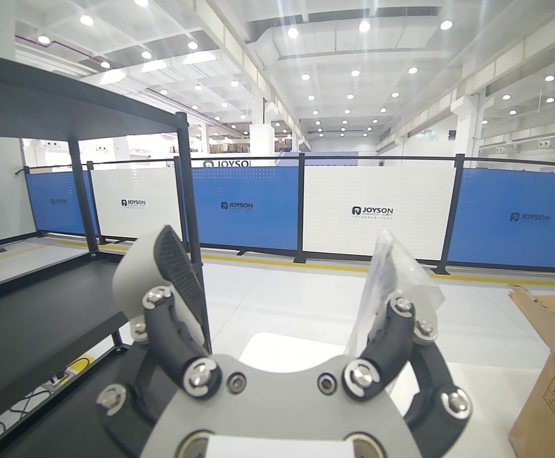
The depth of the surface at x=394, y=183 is 2.05 m.
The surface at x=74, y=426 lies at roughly 0.46 m from the camera.
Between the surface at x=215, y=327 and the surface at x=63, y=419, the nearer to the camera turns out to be the surface at x=63, y=419.
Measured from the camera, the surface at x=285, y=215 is 2.38 m away.
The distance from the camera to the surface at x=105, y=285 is 0.45 m.
